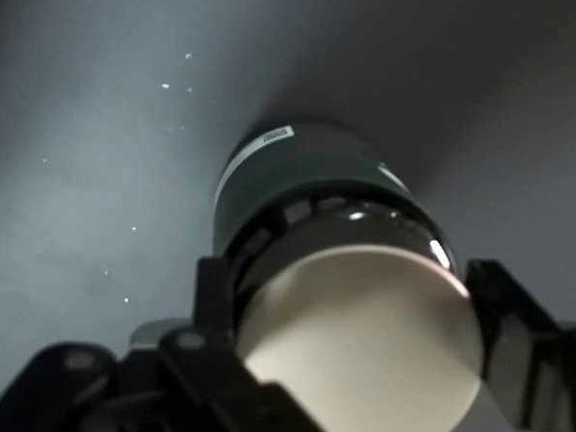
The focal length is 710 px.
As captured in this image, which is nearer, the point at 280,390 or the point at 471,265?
the point at 280,390

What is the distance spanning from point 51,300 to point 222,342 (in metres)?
0.17

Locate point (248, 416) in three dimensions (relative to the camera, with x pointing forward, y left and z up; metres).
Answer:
(0.094, 0.005, -0.027)

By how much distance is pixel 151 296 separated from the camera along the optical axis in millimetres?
275

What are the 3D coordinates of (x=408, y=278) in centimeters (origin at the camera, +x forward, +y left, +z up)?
(15.2, -2.5, -1.3)

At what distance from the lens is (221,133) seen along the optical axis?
25.6cm

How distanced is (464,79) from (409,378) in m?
0.13

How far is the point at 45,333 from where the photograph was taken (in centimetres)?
27.8

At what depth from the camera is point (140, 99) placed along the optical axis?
0.821ft

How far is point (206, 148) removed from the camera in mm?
258

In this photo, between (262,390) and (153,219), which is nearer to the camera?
(262,390)

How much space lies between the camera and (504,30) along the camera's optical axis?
25.2cm

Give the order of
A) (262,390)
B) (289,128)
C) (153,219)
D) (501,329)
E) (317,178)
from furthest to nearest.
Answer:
1. (153,219)
2. (289,128)
3. (317,178)
4. (501,329)
5. (262,390)

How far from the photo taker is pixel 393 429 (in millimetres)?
159

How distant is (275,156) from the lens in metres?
0.22

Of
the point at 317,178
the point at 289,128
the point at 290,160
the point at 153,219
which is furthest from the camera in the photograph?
the point at 153,219

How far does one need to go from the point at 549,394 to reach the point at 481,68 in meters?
0.16

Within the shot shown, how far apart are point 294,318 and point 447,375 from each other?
0.04 m

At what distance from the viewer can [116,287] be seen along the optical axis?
27.3cm

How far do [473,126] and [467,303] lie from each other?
12.2 cm

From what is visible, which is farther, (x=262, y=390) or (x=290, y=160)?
(x=290, y=160)

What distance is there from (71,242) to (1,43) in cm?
7.6

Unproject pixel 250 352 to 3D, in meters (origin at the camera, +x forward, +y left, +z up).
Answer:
(0.152, 0.008, -0.029)
